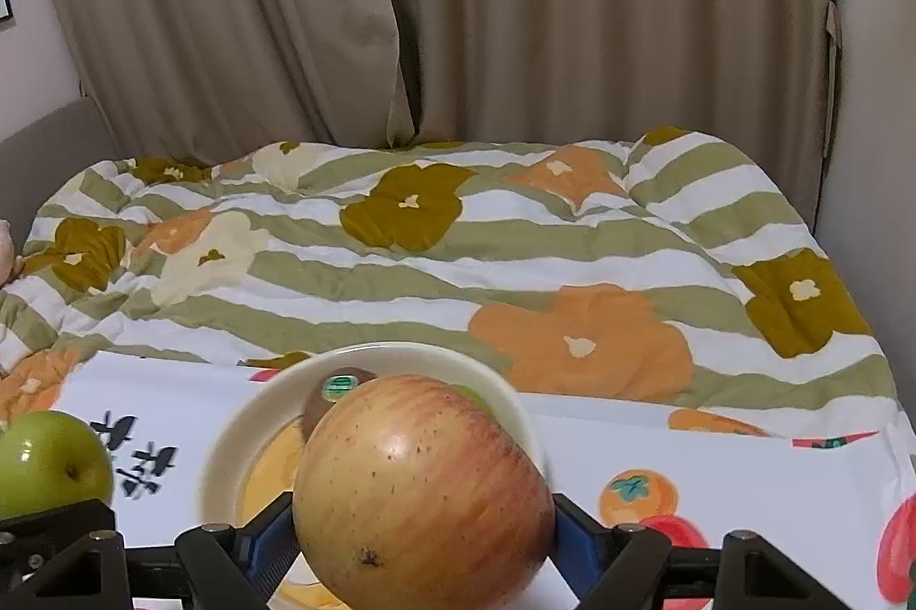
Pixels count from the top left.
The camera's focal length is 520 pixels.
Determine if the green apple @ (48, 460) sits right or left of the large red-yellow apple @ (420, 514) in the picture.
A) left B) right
A
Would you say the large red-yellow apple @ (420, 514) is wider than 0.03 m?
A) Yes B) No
A
